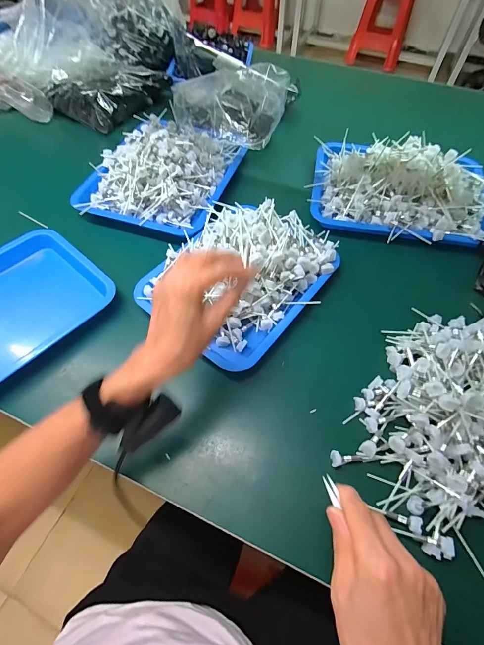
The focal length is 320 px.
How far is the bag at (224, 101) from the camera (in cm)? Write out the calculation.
Endpoints: (172, 104), (285, 104)
Real span ~ 24.0 cm
Span in the image = 285 - 172 = 113 px
Distance from the camera = focal length * real span / span in the image = 320 * 24.0 / 113 = 68.0 cm
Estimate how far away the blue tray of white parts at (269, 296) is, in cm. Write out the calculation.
Endpoints: (323, 234), (207, 359)
Real span ~ 25.4 cm
Span in the image = sqrt((323 - 207)**2 + (359 - 234)**2) = 171 px
Distance from the camera = focal length * real span / span in the image = 320 * 25.4 / 171 = 47.5 cm
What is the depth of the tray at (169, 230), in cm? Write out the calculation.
Endpoints: (69, 203), (227, 185)
Real span ~ 30.9 cm
Span in the image = sqrt((227 - 69)**2 + (203 - 185)**2) = 159 px
Distance from the camera = focal length * real span / span in the image = 320 * 30.9 / 159 = 62.2 cm
